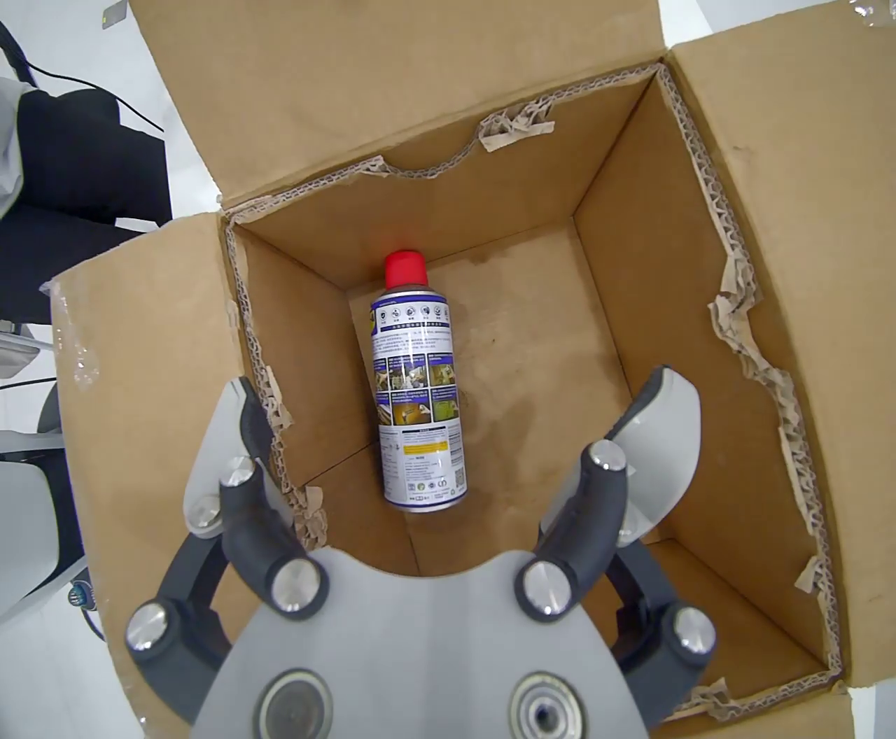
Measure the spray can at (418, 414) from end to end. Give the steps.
Physical size ≈ 19.5 cm
Edges: (402, 251), (428, 512)
Size in the image = √((428 - 402)² + (512 - 251)²) = 262 px
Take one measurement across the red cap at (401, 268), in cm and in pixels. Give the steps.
Physical size ≈ 3.2 cm
Edges: (385, 270), (425, 266)
Size in the image = √((425 - 385)² + (270 - 266)²) = 40 px
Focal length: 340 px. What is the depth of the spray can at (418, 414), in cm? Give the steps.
Distance from the camera = focal length · physical size / size in the image = 340 · 19.5 / 262 = 25.3 cm
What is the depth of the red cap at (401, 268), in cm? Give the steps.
Distance from the camera = focal length · physical size / size in the image = 340 · 3.2 / 40 = 27.2 cm
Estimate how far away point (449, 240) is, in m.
0.269
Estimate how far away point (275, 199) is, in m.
0.168
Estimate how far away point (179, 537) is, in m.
0.157
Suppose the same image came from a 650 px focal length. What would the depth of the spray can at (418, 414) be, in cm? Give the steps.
Distance from the camera = focal length · physical size / size in the image = 650 · 19.5 / 262 = 48.4 cm
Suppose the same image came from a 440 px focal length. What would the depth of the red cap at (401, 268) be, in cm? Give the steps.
Distance from the camera = focal length · physical size / size in the image = 440 · 3.2 / 40 = 35.2 cm
